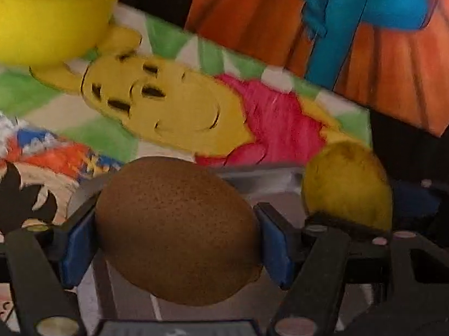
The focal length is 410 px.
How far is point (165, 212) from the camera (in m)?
0.121
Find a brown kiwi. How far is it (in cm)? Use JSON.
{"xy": [178, 232], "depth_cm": 11.9}
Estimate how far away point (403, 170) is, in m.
0.798
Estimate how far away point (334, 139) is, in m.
0.418
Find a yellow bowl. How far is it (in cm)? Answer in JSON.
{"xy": [4, 24], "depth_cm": 30.0}
